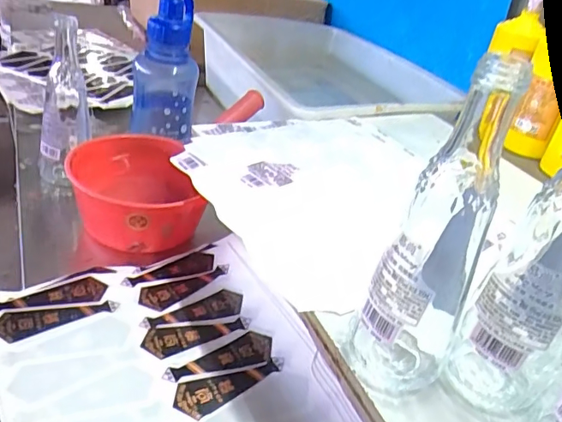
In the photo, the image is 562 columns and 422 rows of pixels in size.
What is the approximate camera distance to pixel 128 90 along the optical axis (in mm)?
928

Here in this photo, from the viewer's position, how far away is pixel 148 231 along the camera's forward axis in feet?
1.800

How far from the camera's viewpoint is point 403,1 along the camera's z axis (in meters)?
1.186

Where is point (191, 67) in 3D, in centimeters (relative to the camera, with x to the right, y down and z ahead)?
(-12.7, -20.4, 70.0)

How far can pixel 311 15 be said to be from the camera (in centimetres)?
145.2

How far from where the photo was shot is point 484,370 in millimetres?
352

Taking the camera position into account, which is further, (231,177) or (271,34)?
(271,34)

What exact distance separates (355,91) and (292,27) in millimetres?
222

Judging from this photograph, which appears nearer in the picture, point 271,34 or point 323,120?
point 323,120

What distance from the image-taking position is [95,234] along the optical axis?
1.866 feet

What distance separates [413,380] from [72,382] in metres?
0.276

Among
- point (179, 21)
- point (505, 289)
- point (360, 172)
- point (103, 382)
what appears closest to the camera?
point (505, 289)

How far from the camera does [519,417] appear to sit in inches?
12.84

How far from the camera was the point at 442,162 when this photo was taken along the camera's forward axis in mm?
278

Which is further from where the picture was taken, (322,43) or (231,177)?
(322,43)

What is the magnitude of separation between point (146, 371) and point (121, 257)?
17.6 cm

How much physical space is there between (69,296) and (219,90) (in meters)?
0.663

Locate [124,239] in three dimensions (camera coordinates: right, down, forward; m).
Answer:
(-0.177, 0.033, 0.559)

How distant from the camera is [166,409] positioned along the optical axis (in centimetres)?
41.0

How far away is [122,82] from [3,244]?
862mm

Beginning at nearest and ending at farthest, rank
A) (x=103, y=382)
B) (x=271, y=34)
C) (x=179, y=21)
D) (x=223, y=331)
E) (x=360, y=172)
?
1. (x=103, y=382)
2. (x=223, y=331)
3. (x=360, y=172)
4. (x=179, y=21)
5. (x=271, y=34)

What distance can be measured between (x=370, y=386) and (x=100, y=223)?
1.175 ft

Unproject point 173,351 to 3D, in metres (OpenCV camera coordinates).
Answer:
(-0.101, 0.132, 0.463)
